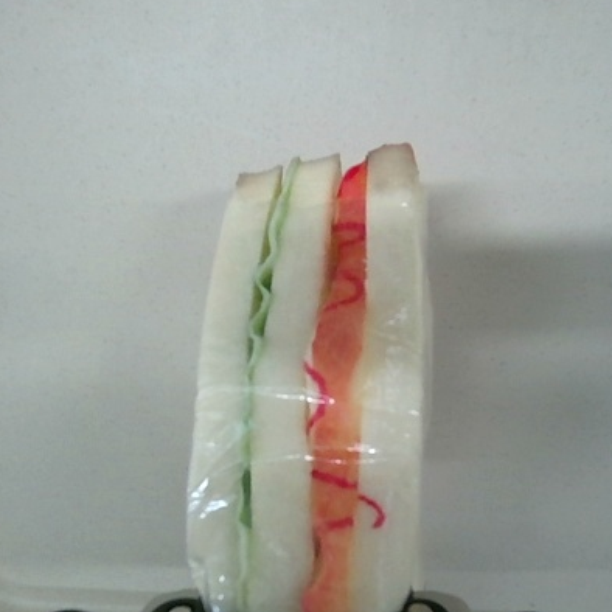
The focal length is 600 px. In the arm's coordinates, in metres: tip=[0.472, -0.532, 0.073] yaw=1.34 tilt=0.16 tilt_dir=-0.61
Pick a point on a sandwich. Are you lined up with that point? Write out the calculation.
Sandwich: pixel (317, 457)
Going straight down, the gripper lands at: (343, 449)
Offset right in the picture ≈ 0.006 m (as if seen from straight overhead; perspective puts the point's pixel left of the landing spot)
Offset up in the picture ≈ 0.049 m
Picture right, in the arm's axes = (cos(yaw), sin(yaw)) = (cos(1.34), sin(1.34)) = (0.229, 0.973)
Picture up, in the arm's axes = (-sin(yaw), cos(yaw)) = (-0.973, 0.229)
Move = offset right × picture right + offset up × picture up = 0.006 × (0.229, 0.973) + 0.049 × (-0.973, 0.229) = (-0.046, 0.017) m
Goal = tip + move = (0.472, -0.532) + (-0.046, 0.017) = (0.426, -0.515) m
Length of the move = √((-0.046)² + 0.017²) = 0.049 m
Lined up (within 0.02 m)? 0.049 ≥ 0.02, so no
